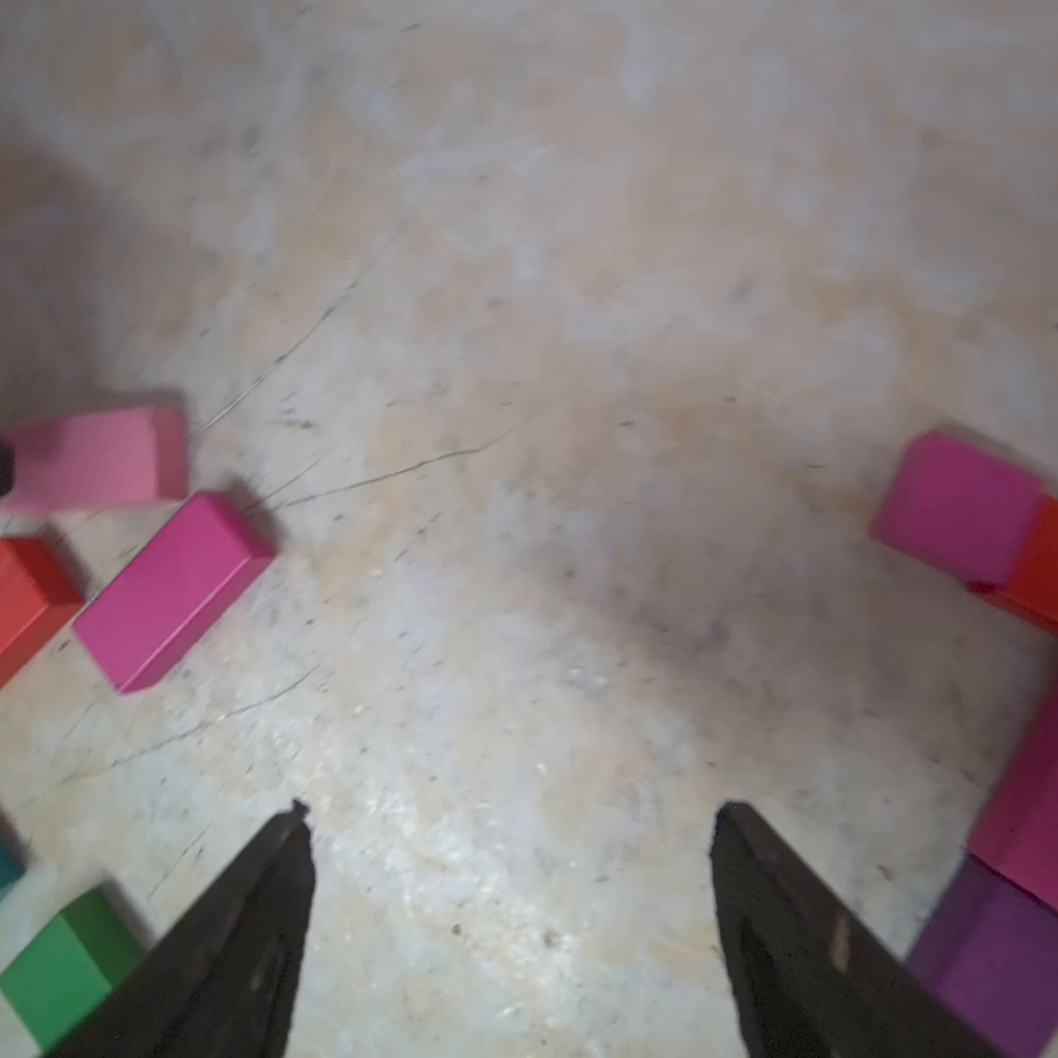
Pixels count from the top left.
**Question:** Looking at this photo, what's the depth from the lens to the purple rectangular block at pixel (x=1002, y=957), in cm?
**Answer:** Depth: 15.2cm.

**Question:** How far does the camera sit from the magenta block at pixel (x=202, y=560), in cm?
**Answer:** That's 19.1cm.

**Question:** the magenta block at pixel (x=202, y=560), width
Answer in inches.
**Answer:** Maybe 1.2in.

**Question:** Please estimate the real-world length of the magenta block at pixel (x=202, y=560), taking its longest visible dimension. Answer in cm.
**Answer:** Roughly 6.4cm at its longest.

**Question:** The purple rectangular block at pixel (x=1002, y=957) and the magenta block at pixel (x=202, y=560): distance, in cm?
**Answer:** Straight line: 24.6cm.

